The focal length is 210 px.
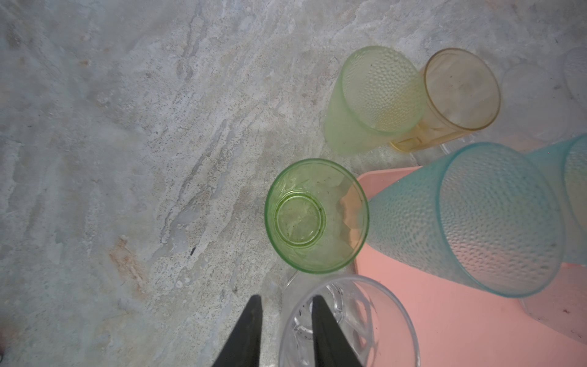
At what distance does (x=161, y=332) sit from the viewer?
0.604 ft

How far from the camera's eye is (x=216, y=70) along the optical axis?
23.7 centimetres

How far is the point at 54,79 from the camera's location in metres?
0.212

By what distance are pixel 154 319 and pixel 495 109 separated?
0.347m

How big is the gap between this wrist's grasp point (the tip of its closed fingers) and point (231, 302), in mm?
125

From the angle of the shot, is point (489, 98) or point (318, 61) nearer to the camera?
point (489, 98)

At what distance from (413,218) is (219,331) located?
18.7 cm

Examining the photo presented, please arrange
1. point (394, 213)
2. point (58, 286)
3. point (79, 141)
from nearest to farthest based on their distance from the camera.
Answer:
point (394, 213), point (58, 286), point (79, 141)

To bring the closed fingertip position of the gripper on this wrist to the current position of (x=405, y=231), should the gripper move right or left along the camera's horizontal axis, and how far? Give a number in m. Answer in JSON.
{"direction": "right", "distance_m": 0.077}

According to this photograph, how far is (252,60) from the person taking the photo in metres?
0.245

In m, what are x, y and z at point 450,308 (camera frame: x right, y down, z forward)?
(0.172, 0.119, 0.218)

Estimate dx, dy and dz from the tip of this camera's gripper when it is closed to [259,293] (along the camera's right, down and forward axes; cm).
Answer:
(-2.8, 4.5, 10.6)

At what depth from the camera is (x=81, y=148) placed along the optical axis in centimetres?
20.3

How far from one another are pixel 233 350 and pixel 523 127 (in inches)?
16.51

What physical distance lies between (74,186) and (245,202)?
161mm

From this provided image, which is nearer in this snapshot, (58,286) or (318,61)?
(58,286)

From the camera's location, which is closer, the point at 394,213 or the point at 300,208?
the point at 394,213

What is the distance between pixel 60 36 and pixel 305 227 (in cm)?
32.5

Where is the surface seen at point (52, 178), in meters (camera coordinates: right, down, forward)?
(-0.224, -0.009, 0.195)

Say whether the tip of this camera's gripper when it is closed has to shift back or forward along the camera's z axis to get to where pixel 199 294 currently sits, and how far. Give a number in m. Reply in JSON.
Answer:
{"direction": "forward", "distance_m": 0.099}

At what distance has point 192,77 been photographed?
0.760 ft

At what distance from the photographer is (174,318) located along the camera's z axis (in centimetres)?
18.7

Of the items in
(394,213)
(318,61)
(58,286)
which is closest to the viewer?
(394,213)

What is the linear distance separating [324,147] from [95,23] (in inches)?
11.22

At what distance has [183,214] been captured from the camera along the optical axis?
204mm

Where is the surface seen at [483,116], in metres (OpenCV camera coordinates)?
(0.173, -0.059, 0.183)

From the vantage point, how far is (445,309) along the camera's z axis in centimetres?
21.7
